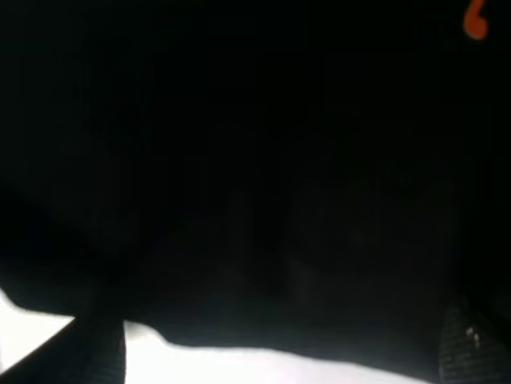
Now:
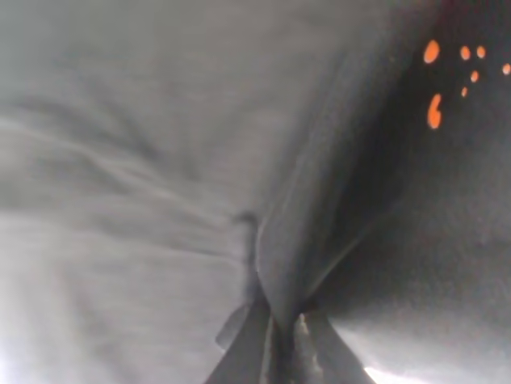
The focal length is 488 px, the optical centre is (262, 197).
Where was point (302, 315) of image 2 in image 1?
on the gripper
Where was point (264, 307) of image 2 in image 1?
on the gripper
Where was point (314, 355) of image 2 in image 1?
on the gripper
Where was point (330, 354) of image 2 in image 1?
on the gripper
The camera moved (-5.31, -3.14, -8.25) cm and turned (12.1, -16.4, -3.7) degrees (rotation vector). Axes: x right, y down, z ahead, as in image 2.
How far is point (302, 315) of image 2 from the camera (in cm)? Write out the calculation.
In image 1: it moves with the camera, so can't triangulate
Depth by eye ≈ 10.9 cm
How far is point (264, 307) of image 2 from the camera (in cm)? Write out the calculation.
In image 1: it moves with the camera, so can't triangulate
Depth by eye ≈ 11.1 cm
